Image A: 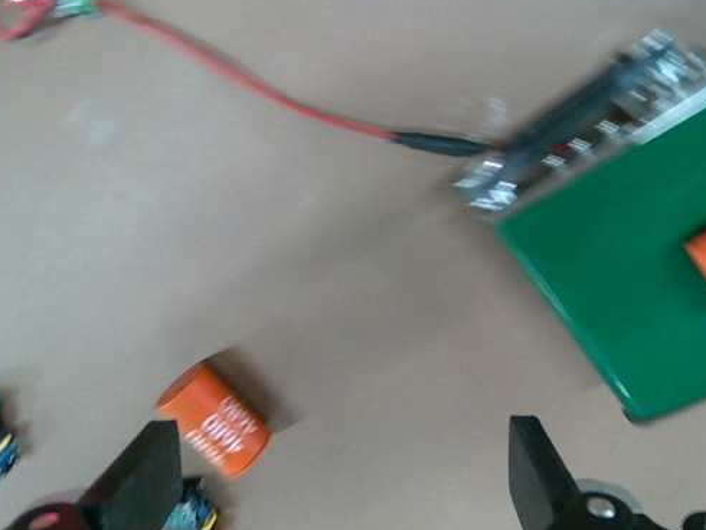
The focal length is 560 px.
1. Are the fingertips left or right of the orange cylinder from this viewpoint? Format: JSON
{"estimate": "right"}
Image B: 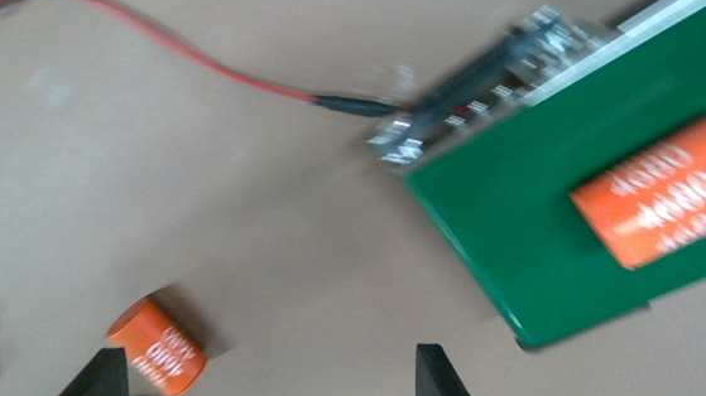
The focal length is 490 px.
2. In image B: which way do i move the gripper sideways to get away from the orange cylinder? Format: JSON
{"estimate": "right"}
